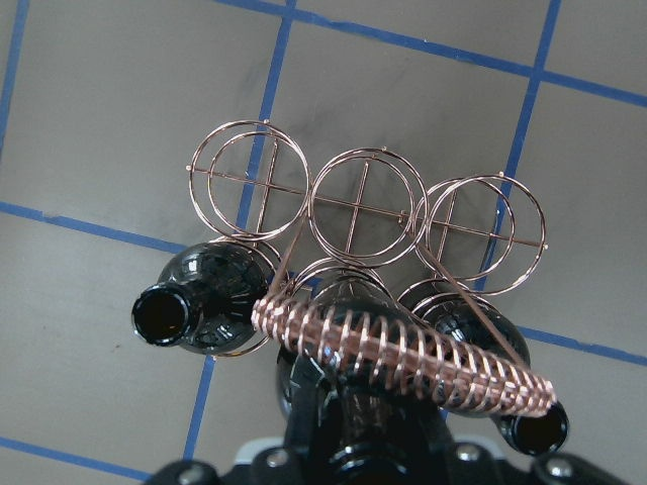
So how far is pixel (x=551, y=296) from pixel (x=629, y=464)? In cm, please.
roughly 19.8 cm
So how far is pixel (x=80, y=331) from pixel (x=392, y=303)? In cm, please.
roughly 37.8 cm
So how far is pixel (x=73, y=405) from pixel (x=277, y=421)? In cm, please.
roughly 20.9 cm
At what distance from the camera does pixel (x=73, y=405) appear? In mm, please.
roughly 474 mm
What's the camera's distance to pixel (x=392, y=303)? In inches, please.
roughly 8.6 in
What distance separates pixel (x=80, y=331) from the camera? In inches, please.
roughly 18.4 in
